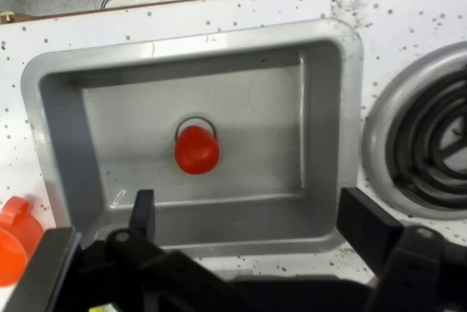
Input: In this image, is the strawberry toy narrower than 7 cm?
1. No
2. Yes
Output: 2
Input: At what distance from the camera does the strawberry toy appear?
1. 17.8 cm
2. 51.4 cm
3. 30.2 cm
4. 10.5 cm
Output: 3
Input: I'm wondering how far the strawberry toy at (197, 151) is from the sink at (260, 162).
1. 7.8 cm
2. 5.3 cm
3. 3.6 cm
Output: 1
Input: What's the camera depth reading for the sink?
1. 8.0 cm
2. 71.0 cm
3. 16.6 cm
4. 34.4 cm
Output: 4
